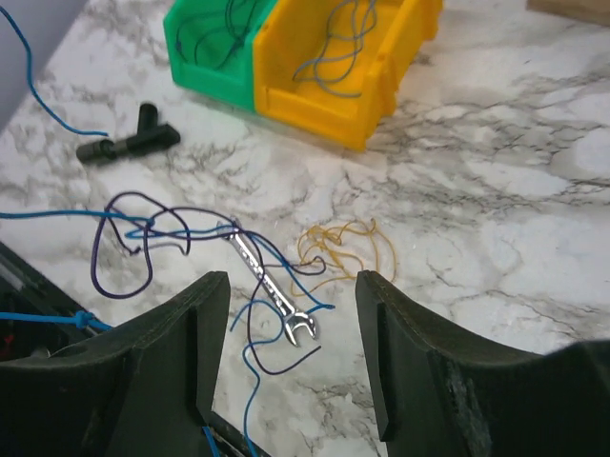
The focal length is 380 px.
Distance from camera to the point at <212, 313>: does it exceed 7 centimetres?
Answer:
yep
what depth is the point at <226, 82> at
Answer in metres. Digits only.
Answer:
0.372
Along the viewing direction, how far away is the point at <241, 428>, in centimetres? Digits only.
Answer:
31.4
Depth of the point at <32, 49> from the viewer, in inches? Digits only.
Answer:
23.2
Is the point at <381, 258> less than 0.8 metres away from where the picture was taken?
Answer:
yep
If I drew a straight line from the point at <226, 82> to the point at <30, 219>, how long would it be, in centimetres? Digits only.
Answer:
32.3
